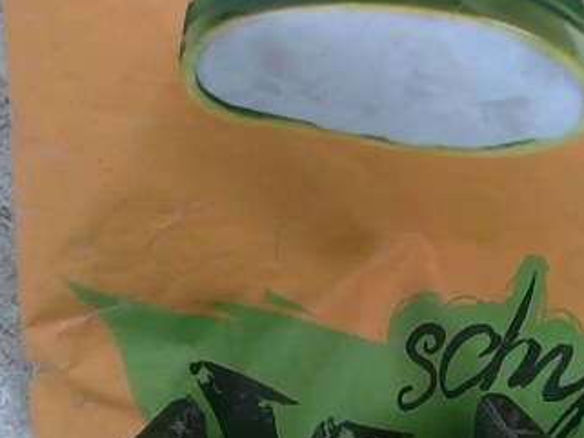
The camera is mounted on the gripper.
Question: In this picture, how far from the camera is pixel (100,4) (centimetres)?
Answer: Approx. 8.4 cm.

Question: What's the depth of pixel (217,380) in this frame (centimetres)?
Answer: Approx. 9.1 cm.

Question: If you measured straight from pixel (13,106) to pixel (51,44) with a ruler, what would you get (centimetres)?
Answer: Approx. 1.0 cm.

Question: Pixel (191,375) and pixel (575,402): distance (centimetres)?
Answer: Approx. 4.8 cm.

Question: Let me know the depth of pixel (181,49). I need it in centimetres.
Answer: Approx. 8.4 cm.

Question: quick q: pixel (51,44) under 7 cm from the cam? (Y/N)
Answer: N.

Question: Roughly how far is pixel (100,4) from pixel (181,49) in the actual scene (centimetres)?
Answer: Approx. 1.1 cm.

